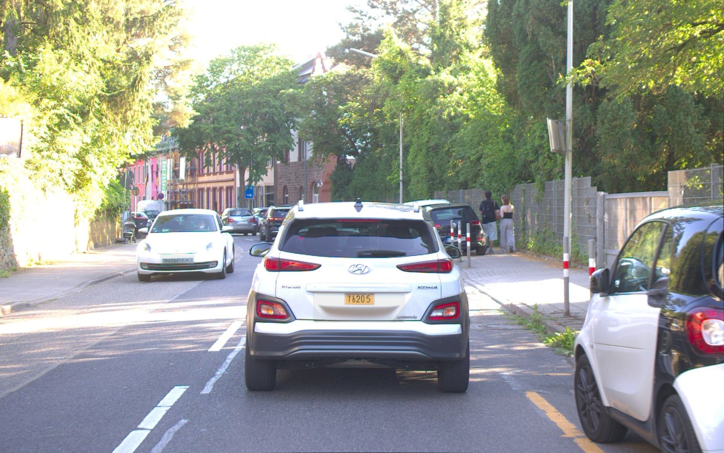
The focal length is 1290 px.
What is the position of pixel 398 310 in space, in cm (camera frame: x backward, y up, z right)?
(-968, -66, 29)

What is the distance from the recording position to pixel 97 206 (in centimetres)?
4190

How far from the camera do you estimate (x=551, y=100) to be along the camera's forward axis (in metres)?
33.0

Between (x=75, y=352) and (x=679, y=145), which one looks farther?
(x=679, y=145)

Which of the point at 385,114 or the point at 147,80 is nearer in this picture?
the point at 147,80

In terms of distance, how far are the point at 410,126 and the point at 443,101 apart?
14.1m

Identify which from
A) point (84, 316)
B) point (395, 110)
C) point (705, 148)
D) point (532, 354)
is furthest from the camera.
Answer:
point (395, 110)

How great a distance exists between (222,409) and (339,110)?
63641mm

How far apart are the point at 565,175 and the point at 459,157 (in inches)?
752

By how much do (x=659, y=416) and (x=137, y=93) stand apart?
30.8 meters

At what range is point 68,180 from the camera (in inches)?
1401

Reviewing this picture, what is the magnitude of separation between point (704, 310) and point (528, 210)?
31478mm

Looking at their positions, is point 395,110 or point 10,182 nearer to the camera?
point 10,182

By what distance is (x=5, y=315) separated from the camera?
18.8 meters

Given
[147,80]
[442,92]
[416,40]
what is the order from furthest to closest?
[416,40] > [442,92] > [147,80]

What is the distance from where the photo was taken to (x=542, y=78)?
31557mm

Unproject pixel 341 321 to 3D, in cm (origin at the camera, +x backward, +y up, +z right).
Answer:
(-961, -73, -13)

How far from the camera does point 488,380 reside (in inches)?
461

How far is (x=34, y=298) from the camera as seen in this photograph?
22.2 meters

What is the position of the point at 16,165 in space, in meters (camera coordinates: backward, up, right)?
(-29.42, 1.26, -7.82)

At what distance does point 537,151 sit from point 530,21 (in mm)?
3435

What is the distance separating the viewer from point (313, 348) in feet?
31.5

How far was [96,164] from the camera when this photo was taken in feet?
131
